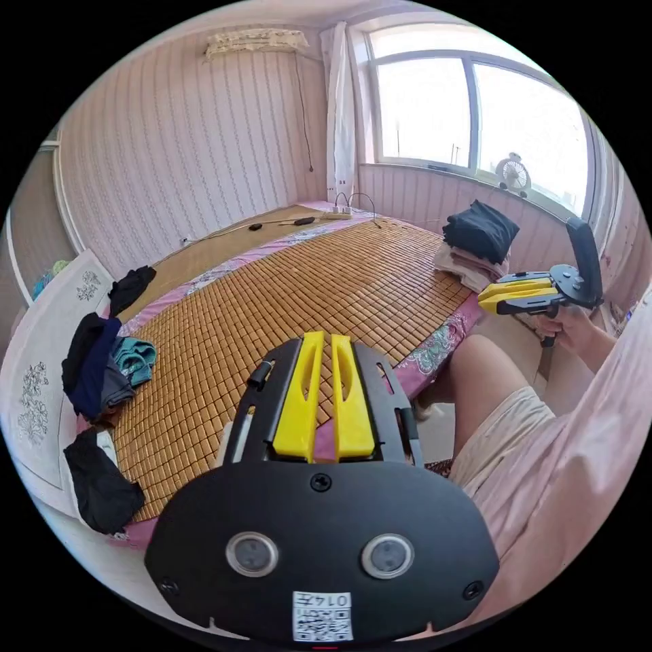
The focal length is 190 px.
Of the pair the spot at 452,181 and the spot at 267,189, the one farther out is the spot at 267,189.
The distance from the camera to the spot at 288,324 is 673 mm.
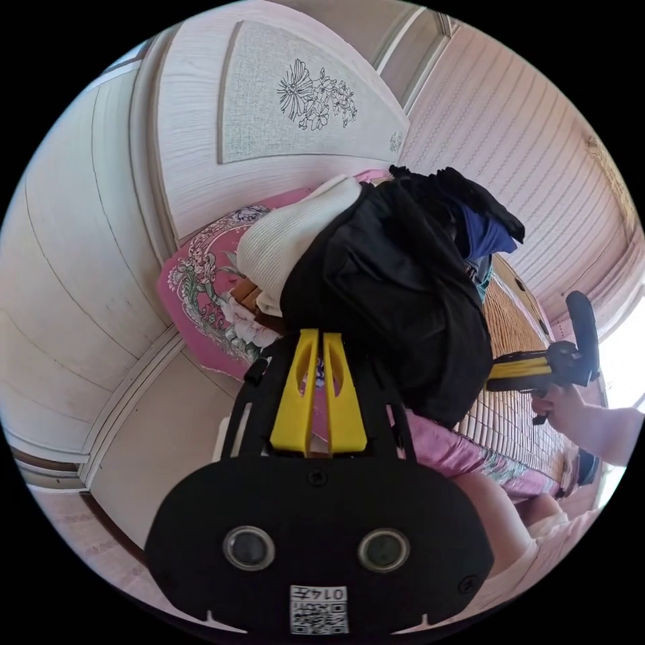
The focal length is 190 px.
Of the pair the spot at 193,230 and the spot at 188,446, the one farther out is the spot at 188,446.
The distance from the camera to the spot at 267,230 is 191 mm.
